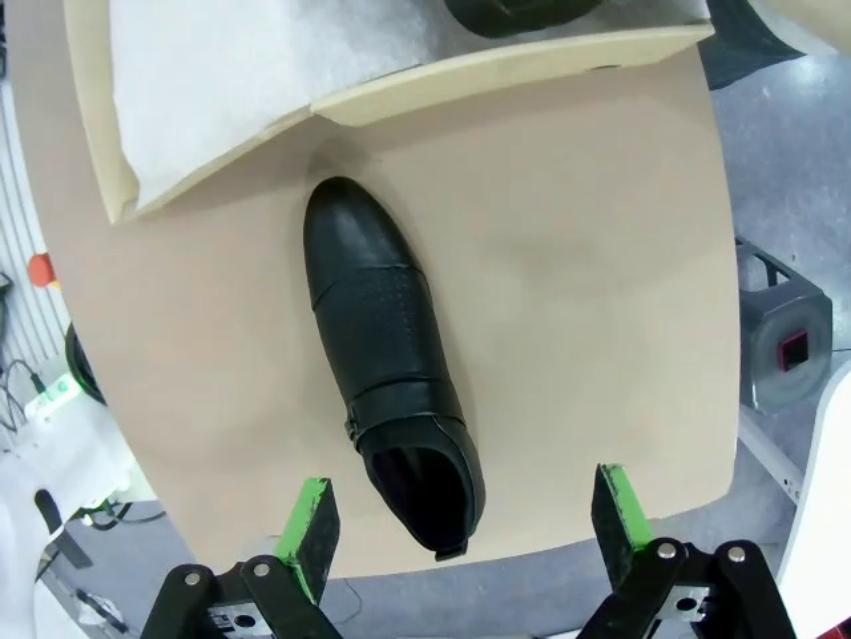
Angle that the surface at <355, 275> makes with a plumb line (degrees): 73
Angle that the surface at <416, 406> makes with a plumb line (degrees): 45
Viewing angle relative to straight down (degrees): 18
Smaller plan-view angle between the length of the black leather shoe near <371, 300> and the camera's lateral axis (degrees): 72
